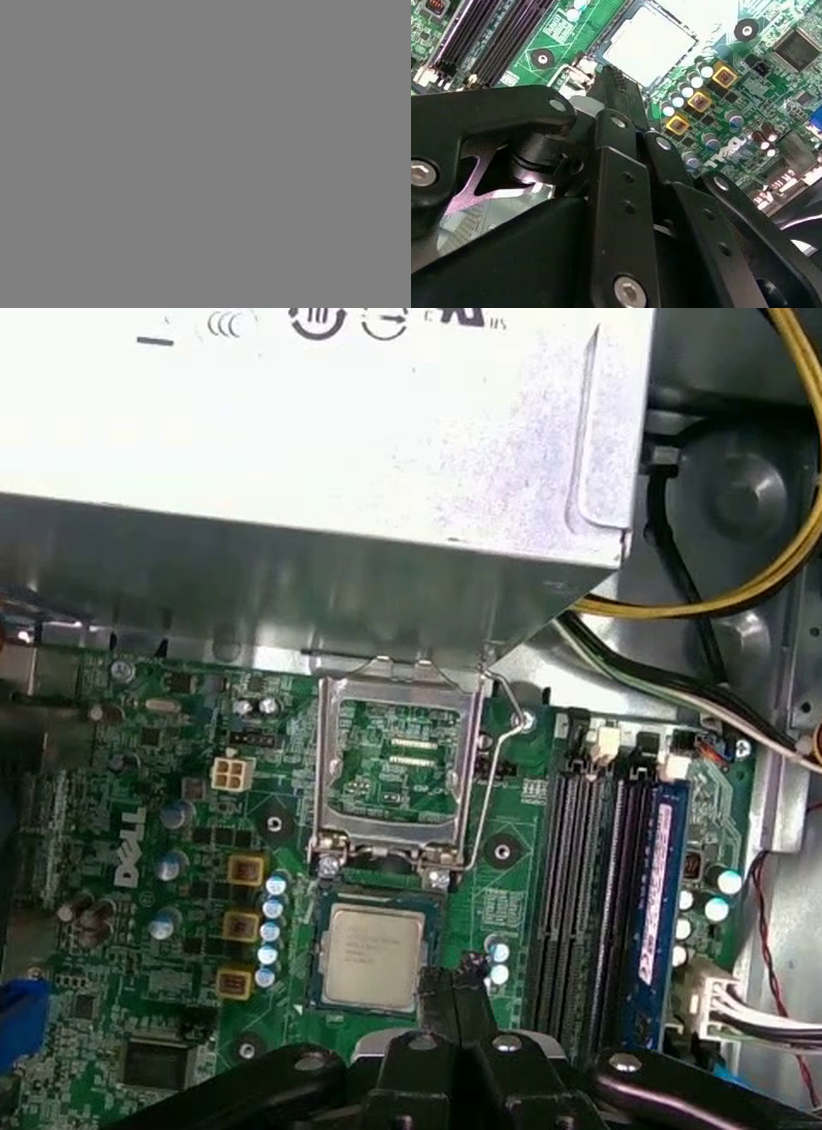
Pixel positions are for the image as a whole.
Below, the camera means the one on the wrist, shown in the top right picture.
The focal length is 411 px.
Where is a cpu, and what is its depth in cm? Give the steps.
Position in the image: (652, 42)
Edge pixels: (620, 27), (674, 66)
Apparent size = √((674 - 620)² + (66 - 27)²) = 67 px
Real size ≈ 3.5 cm
Depth = focal length · real size / apparent size = 411 · 3.5 / 67 = 21.5 cm
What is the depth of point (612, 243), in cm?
7.3
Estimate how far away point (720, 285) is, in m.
0.076
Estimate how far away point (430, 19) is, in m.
0.207
